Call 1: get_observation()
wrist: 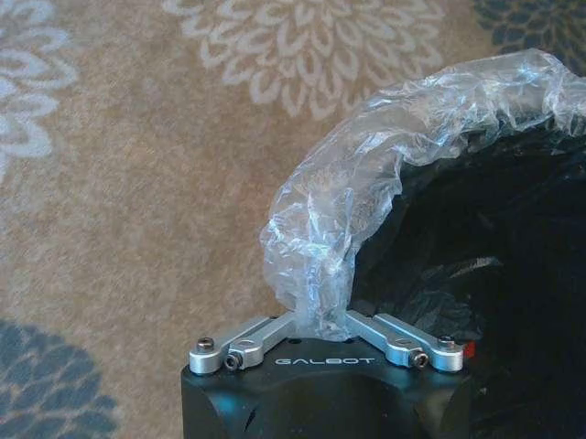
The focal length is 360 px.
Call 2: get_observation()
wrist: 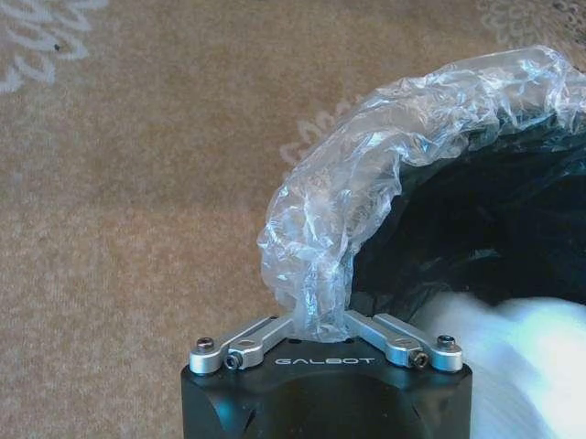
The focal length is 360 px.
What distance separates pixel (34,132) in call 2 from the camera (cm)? 44.9
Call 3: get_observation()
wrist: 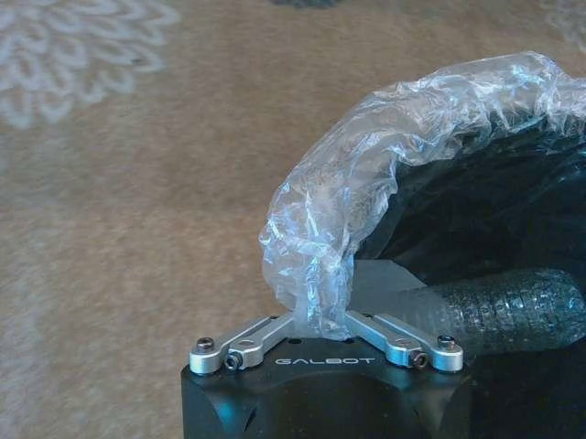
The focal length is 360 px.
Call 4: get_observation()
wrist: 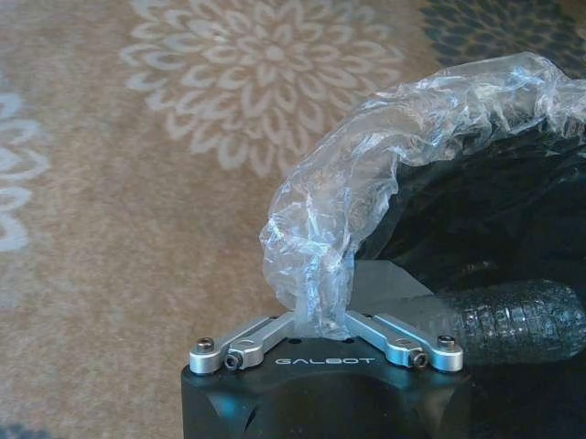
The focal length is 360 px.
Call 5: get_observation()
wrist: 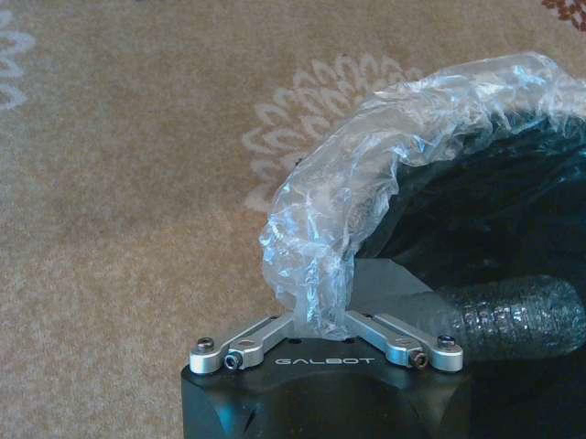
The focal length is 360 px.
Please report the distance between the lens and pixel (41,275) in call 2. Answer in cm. 41.0
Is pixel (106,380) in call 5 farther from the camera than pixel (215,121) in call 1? no
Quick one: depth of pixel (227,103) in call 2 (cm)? 55.5
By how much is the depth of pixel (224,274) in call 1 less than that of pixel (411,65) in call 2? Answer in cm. 29.8
